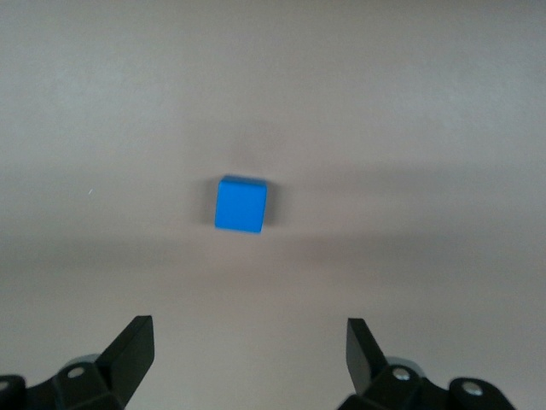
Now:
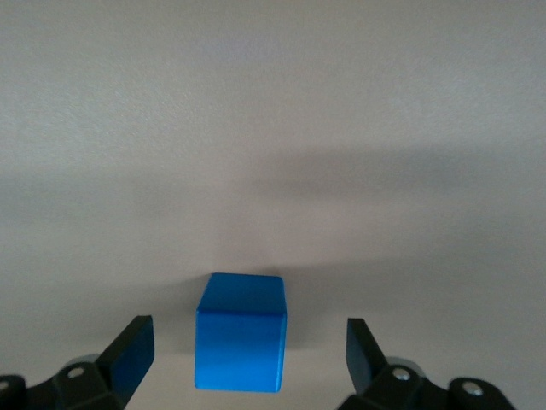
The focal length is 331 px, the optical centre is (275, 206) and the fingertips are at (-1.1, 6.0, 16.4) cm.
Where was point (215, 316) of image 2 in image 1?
[229, 184]
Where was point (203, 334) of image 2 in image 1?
[222, 194]
